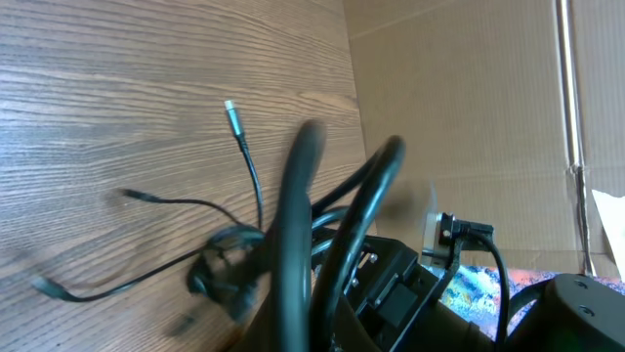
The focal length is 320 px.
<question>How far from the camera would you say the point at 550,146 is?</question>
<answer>63.3 centimetres</answer>
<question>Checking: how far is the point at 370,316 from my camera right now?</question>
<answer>21.1 centimetres</answer>
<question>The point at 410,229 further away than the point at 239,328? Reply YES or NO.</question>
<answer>YES</answer>
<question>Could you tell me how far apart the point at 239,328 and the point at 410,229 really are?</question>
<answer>52.3 centimetres</answer>
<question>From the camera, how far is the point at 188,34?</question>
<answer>43.1 centimetres</answer>
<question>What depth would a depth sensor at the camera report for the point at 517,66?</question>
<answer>63.7 centimetres</answer>
